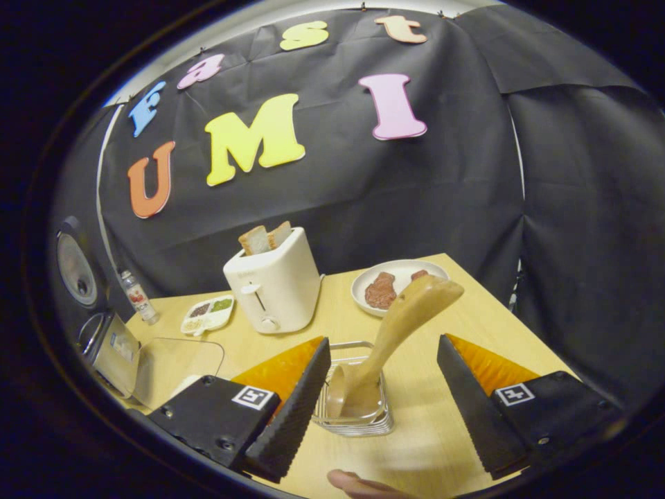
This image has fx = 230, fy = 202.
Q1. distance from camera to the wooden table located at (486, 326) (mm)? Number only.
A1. 269

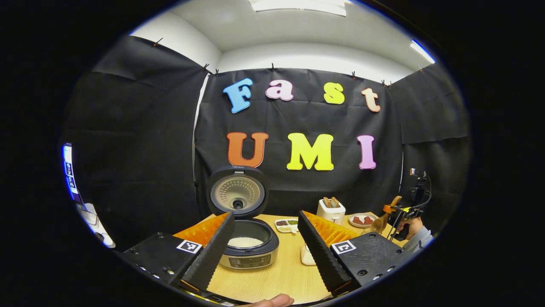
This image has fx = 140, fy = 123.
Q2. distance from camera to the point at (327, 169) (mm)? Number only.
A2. 856

